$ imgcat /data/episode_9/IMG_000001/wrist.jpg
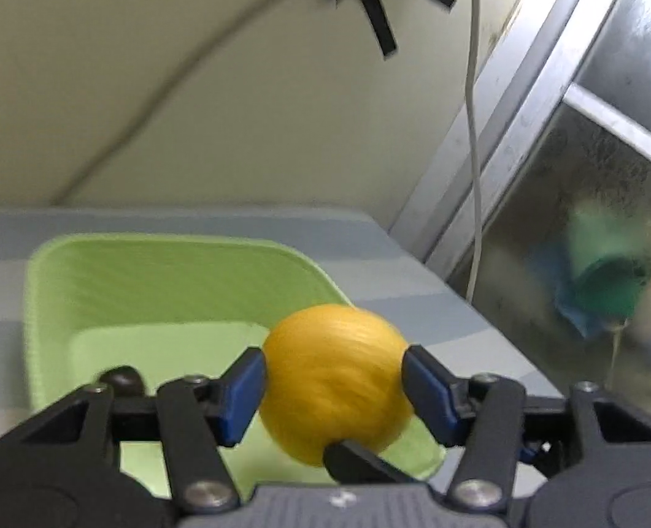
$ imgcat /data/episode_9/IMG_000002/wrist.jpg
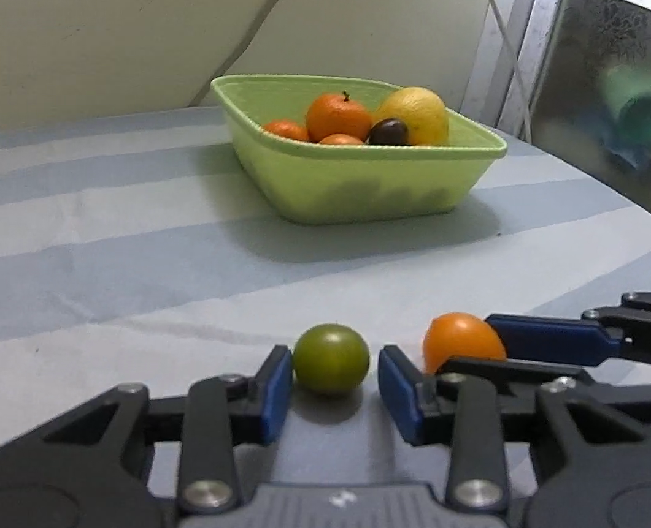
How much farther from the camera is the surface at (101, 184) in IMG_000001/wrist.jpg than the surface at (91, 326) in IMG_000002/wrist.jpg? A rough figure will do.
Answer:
6 in
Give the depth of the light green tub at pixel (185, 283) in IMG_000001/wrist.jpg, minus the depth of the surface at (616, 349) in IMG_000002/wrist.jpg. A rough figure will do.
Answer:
4 in
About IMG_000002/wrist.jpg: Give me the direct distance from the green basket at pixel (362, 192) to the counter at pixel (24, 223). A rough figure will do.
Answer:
8 in
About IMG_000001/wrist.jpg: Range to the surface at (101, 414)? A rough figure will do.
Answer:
3 in
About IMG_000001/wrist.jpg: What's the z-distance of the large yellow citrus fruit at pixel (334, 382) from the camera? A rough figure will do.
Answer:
5 in
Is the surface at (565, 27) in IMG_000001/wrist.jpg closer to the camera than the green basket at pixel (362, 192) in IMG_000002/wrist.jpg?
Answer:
No
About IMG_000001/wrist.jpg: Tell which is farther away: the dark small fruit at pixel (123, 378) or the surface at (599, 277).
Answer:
The surface at (599, 277)
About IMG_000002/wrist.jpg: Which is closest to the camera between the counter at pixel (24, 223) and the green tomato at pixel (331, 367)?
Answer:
The green tomato
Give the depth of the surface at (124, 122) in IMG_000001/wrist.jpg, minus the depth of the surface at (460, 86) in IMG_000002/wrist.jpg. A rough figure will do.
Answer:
-13 in
